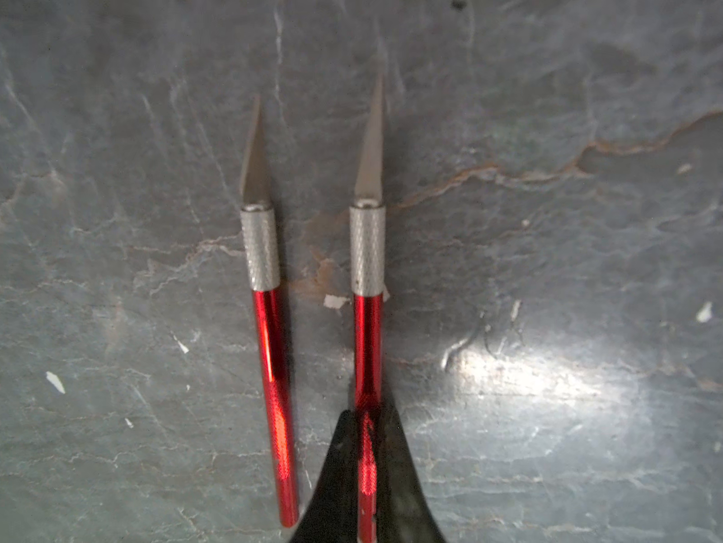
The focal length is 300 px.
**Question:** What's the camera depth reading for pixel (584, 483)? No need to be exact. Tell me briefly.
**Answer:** Pixel (584, 483) sits about 4 in away.

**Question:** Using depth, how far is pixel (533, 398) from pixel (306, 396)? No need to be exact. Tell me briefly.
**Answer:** Around 3 in.

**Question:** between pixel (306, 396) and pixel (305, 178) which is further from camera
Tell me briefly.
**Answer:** I think pixel (306, 396).

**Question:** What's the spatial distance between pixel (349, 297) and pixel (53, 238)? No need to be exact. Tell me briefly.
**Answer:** Just about 4 in.

